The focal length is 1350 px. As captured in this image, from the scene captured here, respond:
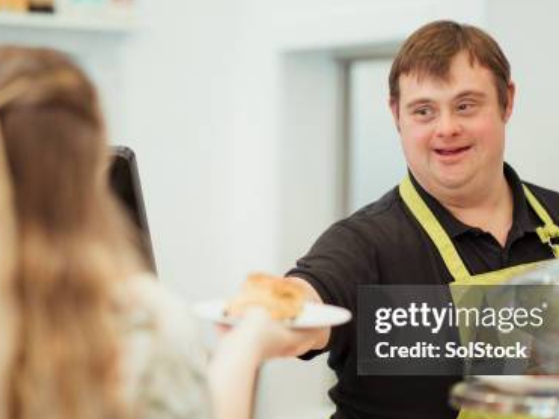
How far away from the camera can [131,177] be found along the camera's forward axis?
221 centimetres

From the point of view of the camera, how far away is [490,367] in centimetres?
267

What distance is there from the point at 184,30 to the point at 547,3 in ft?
6.13

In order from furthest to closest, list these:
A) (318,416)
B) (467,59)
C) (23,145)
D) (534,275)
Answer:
(318,416)
(467,59)
(534,275)
(23,145)

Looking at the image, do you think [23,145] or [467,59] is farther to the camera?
[467,59]

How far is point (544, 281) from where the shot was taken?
191 centimetres

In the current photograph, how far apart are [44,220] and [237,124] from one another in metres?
4.20

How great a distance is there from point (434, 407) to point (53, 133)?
4.66ft

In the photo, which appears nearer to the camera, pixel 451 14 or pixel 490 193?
pixel 490 193

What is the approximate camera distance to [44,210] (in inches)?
57.0

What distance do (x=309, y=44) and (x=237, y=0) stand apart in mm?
536

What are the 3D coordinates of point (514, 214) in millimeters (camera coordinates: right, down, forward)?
(509, 11, 2928)

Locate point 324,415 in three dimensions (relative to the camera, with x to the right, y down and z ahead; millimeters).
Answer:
(179, 816, 5354)

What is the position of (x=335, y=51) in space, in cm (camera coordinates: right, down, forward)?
(22, -63, 542)

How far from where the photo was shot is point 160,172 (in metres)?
5.59

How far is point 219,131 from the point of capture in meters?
5.68

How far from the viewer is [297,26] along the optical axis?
5245 millimetres

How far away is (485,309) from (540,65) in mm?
1695

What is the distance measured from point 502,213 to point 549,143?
134 centimetres

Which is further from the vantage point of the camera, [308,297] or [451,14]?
[451,14]

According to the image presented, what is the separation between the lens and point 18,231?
1437 millimetres

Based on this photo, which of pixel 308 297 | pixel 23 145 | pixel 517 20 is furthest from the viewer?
pixel 517 20

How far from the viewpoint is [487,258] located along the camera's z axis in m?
2.85
